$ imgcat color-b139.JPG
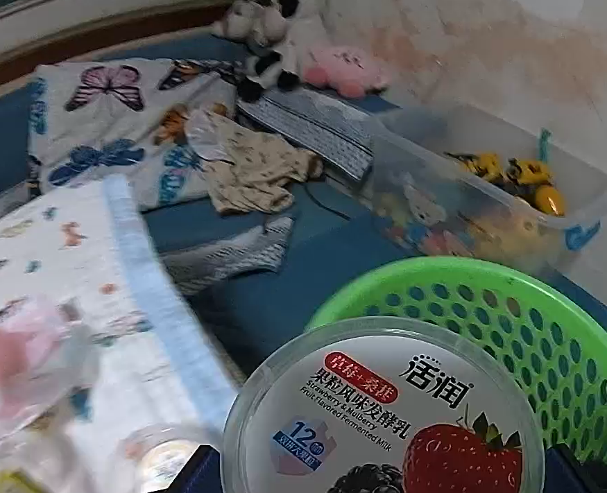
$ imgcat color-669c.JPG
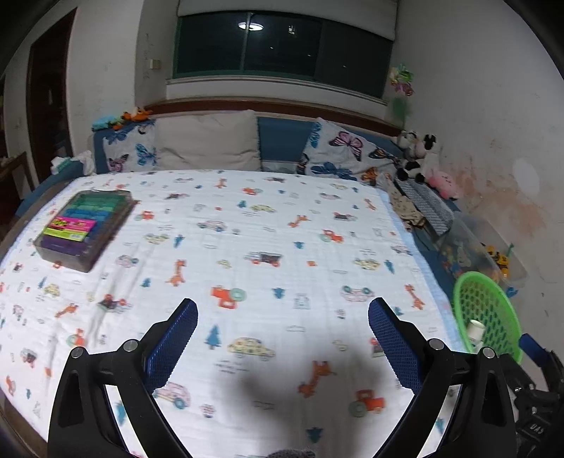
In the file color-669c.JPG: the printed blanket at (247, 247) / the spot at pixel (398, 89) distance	1521 mm
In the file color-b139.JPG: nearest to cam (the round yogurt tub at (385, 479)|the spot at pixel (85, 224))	The round yogurt tub at (385, 479)
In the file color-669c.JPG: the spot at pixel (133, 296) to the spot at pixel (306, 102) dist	1872 mm
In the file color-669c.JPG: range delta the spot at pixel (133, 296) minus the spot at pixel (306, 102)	-1329 mm
